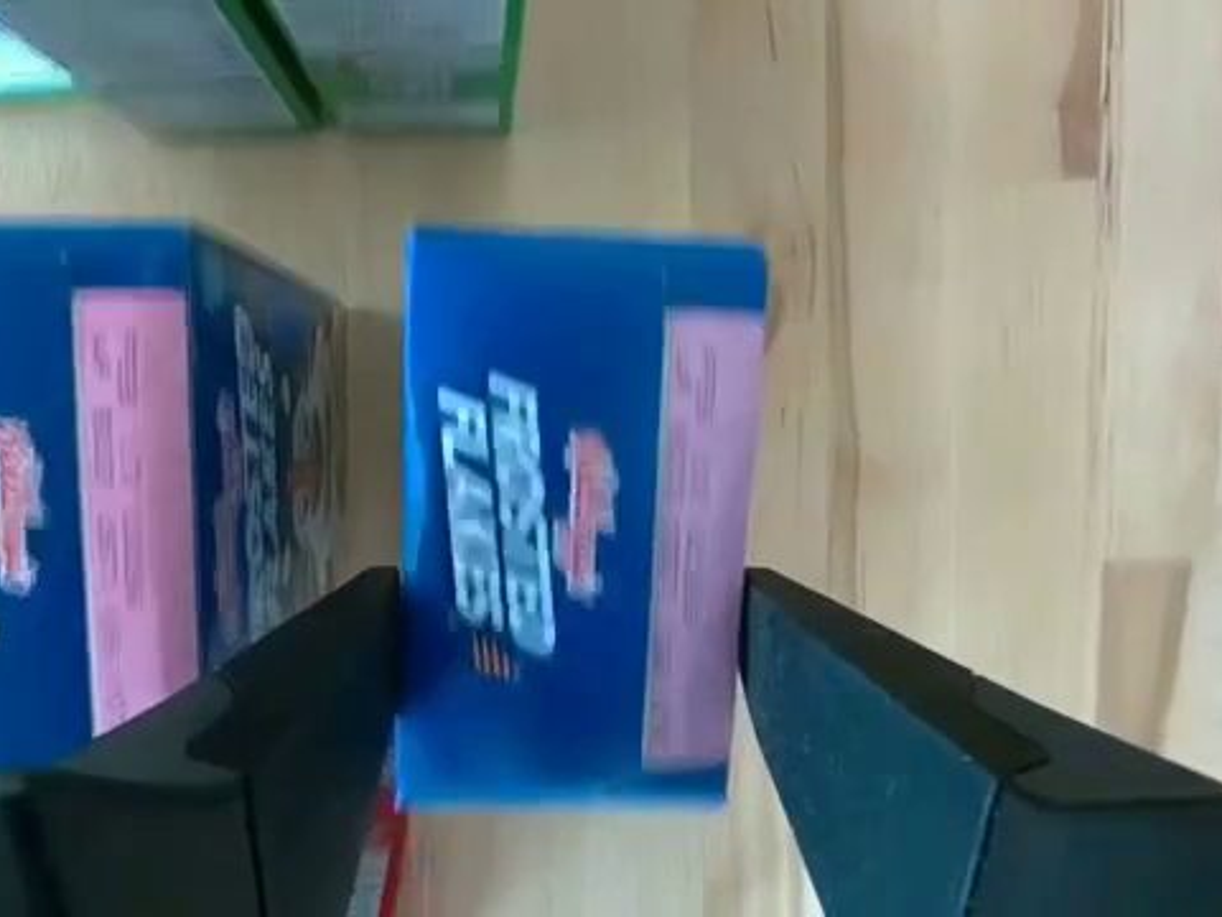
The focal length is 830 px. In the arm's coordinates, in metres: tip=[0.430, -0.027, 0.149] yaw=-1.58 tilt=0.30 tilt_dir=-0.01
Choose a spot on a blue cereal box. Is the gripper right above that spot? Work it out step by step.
Blue cereal box: pixel (586, 334)
Spot straight below the gripper: (580, 609)
Gap right in the picture ≈ -0.001 m
Gap up in the picture ≈ 0.035 m
Picture right, in the arm's axes = (cos(yaw), sin(yaw)) = (cos(-1.58), sin(-1.58)) = (-0.009, -1.000)
Picture up, in the arm's axes = (-sin(yaw), cos(yaw)) = (1.000, -0.009)
Move = gap right * picture right + gap up * picture up = -0.001 * (-0.009, -1.000) + 0.035 * (1.000, -0.009) = (0.035, 0.001) m
New position = tip + move = (0.430, -0.027) + (0.035, 0.001) = (0.465, -0.026) m
Distance to move = sqrt(0.035^2 + 0.001^2) = 0.035 m
Lined up (within 0.02 m)? 0.035 >= 0.02, so no
